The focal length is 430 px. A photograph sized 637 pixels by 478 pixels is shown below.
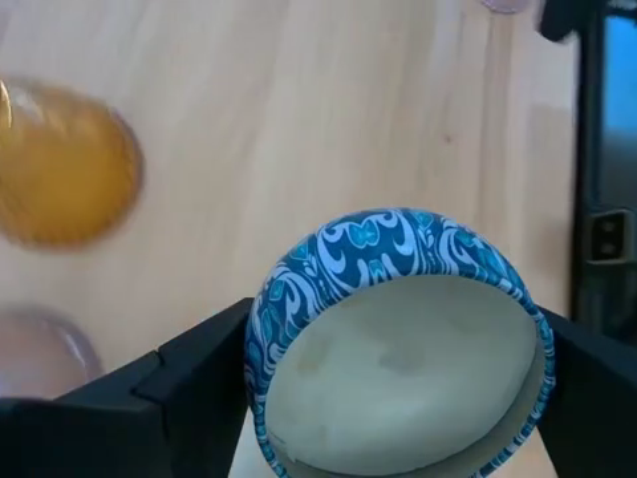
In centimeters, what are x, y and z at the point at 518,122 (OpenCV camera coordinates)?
(19.1, -11.1, 39.9)

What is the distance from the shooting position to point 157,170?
352mm

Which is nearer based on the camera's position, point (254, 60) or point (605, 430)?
point (605, 430)

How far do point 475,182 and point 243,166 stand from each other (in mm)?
206

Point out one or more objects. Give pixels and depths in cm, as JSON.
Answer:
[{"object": "candle stick holder", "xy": [400, 351], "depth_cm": 8.8}, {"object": "pale pink holder", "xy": [1, 351], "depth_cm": 32.0}]

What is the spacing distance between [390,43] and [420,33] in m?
0.032

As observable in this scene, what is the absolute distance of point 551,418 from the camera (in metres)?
0.086

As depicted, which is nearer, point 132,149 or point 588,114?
point 132,149

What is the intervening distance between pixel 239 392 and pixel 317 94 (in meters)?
0.330

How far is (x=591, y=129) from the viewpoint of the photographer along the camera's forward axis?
404 mm

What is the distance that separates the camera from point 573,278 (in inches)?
14.96

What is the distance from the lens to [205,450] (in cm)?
7.5

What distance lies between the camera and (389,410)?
93 mm

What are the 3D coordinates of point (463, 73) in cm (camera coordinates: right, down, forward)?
(13.8, -15.7, 40.0)

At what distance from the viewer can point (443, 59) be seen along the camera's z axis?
400 mm

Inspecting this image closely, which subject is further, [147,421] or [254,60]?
[254,60]

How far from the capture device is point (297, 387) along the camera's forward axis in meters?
0.087

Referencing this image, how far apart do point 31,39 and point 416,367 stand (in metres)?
0.414
